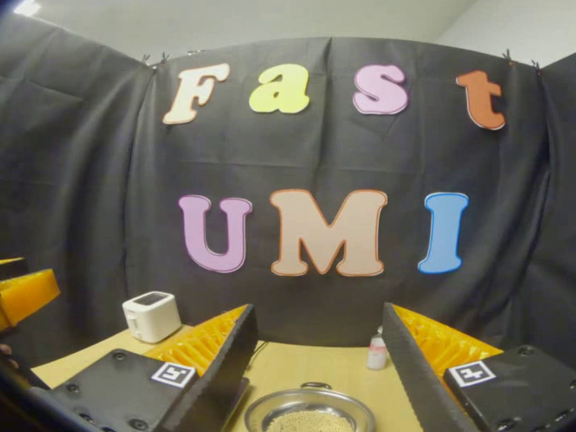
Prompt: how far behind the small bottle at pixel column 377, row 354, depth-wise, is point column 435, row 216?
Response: 0.104 m

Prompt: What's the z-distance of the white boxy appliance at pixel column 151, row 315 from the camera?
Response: 0.709 m

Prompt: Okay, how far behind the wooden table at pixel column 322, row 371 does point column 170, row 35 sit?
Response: 0.947 m

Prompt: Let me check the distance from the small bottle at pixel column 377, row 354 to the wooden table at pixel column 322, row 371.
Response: 0.188 m

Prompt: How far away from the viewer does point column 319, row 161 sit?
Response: 0.841 m

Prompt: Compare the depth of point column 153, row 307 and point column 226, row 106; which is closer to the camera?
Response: point column 153, row 307

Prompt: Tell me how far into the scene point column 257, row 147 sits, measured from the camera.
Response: 0.876 m

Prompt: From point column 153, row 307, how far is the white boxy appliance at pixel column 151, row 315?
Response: 0.035 m

